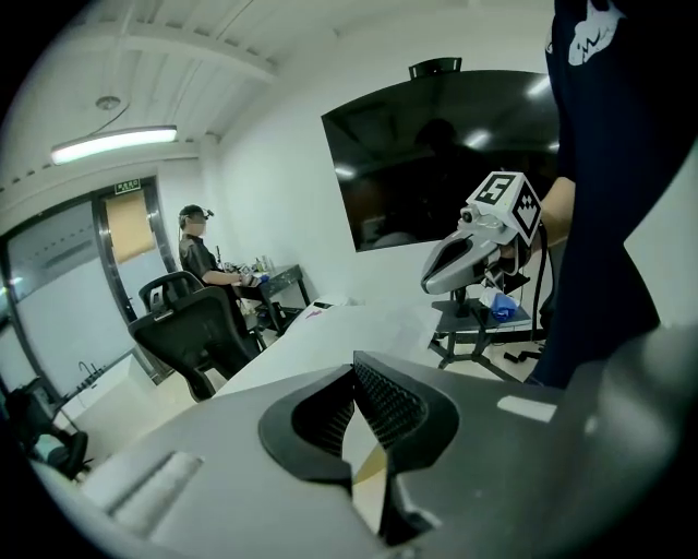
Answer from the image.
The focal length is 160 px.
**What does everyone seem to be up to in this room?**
Someone appears to be handling gripper devices by the table, while another person works at a desk behind, though the exact task isn't clear.

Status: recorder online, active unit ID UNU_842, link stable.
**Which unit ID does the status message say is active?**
UNU_842

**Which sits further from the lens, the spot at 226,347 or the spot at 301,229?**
The spot at 301,229

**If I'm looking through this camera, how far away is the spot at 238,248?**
2.04 metres

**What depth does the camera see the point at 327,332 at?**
0.42 metres

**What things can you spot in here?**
Black gripper jaws, a white table, a black office chair, a large dark screen, a second gripper device with a patterned marker cube, a ceiling light, a glass door and two people.

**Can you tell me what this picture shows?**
A fisheye view from a gripper looks across a white table in a bright room, with someone in dark clothes close by on the right and another person at a desk in the background.

